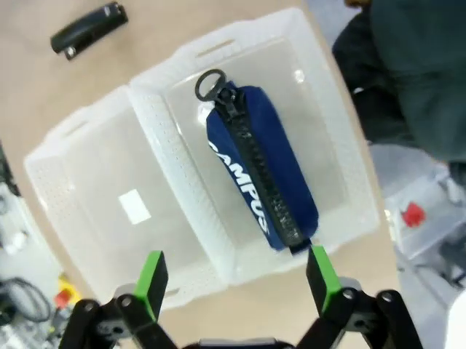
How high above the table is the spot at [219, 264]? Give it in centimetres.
7.4 centimetres
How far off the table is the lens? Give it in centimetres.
36.0 centimetres
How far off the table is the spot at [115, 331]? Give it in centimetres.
29.2 centimetres
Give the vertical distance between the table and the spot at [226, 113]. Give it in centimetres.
8.8 centimetres
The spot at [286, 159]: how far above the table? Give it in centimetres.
4.9 centimetres
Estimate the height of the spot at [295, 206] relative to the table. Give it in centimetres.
6.5 centimetres
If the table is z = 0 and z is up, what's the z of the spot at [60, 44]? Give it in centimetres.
4.9 centimetres
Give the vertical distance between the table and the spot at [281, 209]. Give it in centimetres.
9.7 centimetres
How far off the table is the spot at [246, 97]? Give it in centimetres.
8.0 centimetres
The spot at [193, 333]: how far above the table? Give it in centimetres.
0.0 centimetres
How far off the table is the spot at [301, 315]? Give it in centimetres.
0.0 centimetres
